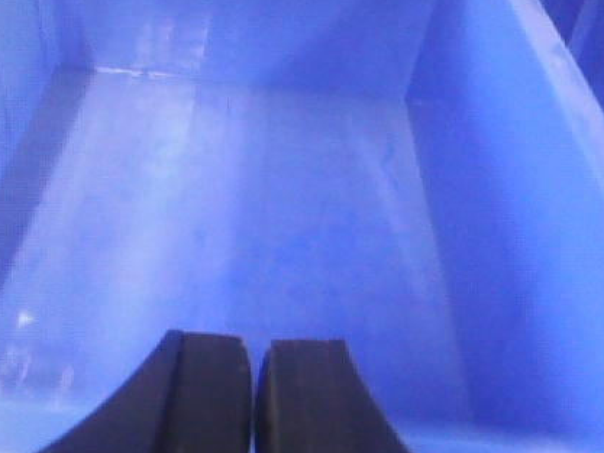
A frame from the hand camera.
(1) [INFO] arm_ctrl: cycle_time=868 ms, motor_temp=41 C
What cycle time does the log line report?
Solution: The log line reports a cycle time of 868 ms.
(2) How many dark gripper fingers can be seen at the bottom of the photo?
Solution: Two gripper fingers
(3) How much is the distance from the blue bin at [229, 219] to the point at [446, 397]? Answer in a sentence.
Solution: Measured in 3D, the distance from the blue bin at [229, 219] to the point at [446, 397] is 19 centimetres.
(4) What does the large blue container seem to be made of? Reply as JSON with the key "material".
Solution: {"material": "plastic"}
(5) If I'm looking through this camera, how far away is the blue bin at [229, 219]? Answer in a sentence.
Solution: Relative to the camera, the blue bin at [229, 219] sits at a depth of 50 centimetres.
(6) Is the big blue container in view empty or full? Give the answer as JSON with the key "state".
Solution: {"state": "empty"}
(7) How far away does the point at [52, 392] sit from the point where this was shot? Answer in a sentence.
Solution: From the lens, the point at [52, 392] is about 37 centimetres away.
